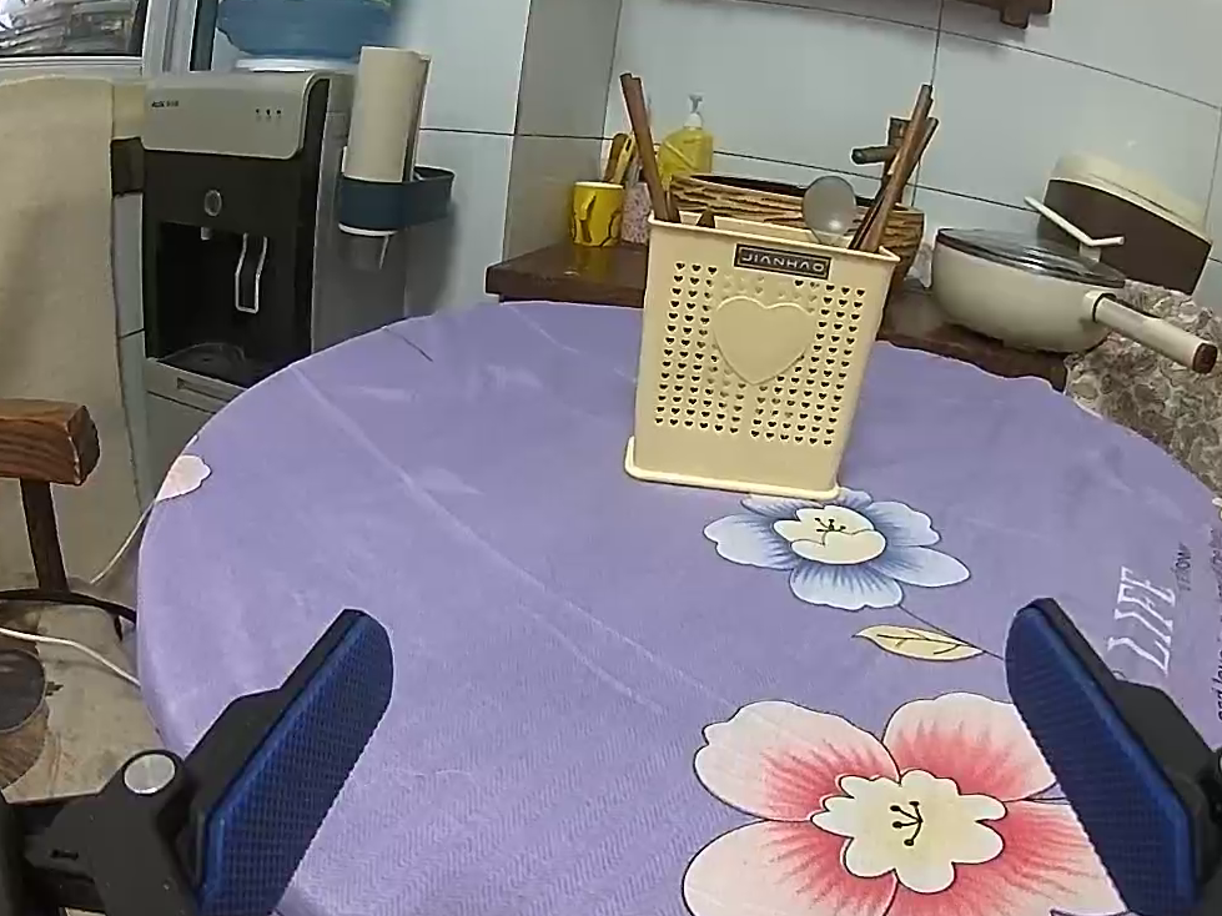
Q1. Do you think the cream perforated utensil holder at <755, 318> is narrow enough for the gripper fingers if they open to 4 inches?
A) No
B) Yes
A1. A

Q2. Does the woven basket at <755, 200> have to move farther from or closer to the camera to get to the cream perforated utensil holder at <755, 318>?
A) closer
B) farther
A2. A

